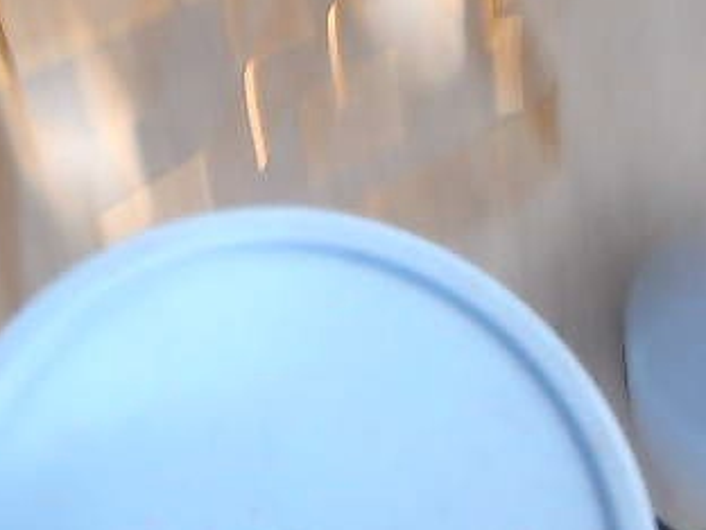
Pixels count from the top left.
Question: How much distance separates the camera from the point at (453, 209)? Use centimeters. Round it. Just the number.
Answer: 38

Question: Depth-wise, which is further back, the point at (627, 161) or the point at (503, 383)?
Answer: point at (627, 161)

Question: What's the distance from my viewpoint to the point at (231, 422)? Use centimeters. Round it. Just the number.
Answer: 8

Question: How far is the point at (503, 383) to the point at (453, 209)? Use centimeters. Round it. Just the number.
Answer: 30

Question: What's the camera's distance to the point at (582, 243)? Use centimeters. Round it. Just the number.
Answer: 39

